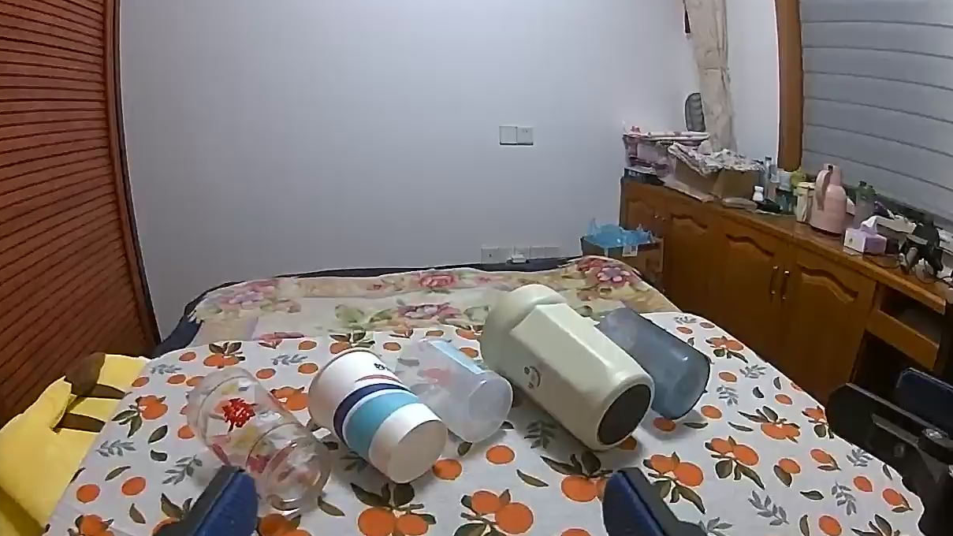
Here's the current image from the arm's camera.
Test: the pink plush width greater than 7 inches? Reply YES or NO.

I can't tell, because I don't see any pink plush.

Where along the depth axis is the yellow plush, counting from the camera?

Roughly 16.2 inches from the viewpoint.

